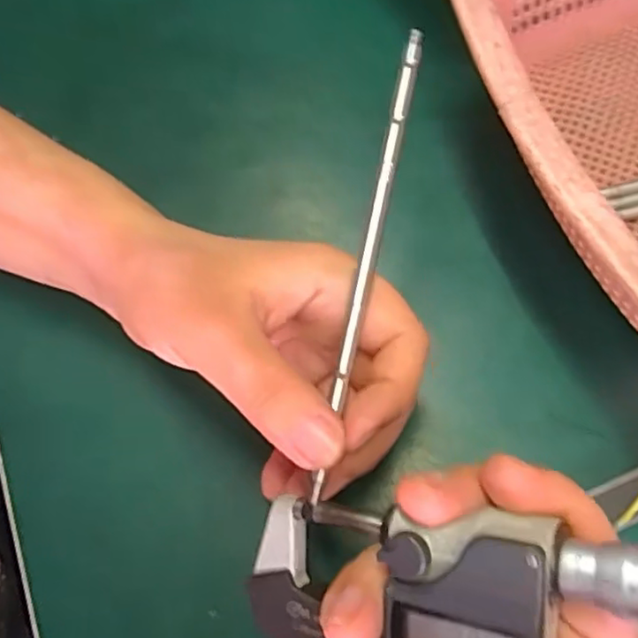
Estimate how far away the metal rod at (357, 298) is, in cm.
20.9
